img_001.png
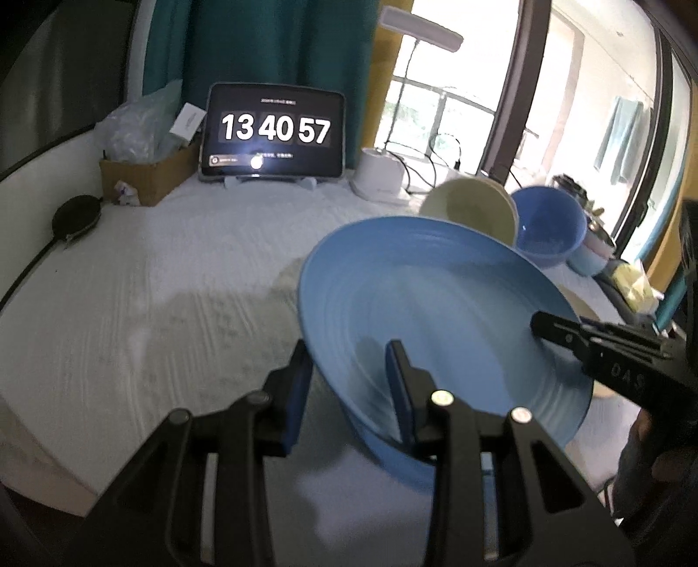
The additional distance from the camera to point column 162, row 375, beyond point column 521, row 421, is 7.9 cm.
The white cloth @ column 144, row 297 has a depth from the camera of 18.2 cm.
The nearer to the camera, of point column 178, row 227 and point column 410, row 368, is point column 410, row 368.
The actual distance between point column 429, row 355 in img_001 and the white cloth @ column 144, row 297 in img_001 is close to 22.8 cm.
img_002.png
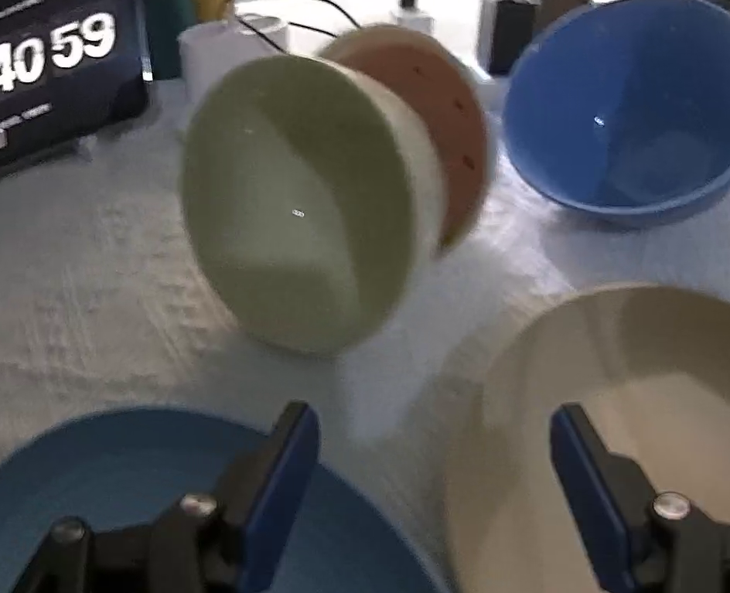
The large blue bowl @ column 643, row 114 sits 26.0 cm from the camera.
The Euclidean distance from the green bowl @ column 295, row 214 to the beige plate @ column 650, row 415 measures 18.7 cm.
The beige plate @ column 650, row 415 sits 17.1 cm from the camera.
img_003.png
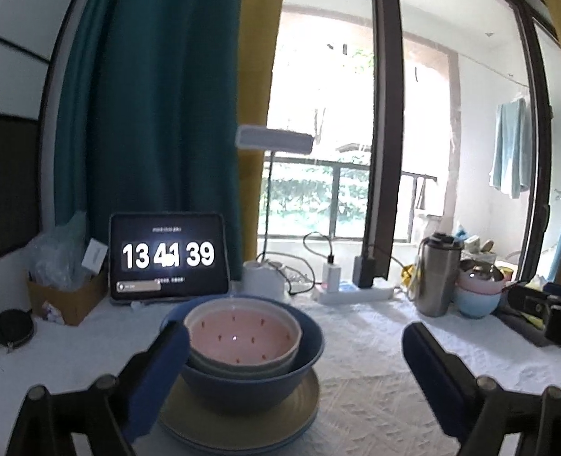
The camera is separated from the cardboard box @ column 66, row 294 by 34.2 cm.
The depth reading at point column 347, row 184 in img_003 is 218.8 cm.
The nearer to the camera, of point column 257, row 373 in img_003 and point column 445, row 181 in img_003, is point column 257, row 373 in img_003.
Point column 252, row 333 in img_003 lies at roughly 31.1 cm from the camera.
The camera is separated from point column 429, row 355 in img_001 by 15.0 cm.
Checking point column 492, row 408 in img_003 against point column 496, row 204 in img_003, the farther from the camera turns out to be point column 496, row 204 in img_003.
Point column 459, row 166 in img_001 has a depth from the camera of 44.1 cm.
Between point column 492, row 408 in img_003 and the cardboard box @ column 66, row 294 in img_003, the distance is 50.5 cm.
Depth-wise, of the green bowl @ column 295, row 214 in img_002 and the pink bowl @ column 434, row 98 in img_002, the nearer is the pink bowl.
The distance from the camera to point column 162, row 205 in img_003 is 56.1 cm.
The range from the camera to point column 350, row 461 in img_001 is 13.0 cm.
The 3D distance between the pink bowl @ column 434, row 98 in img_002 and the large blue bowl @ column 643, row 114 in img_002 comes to 18.2 cm.
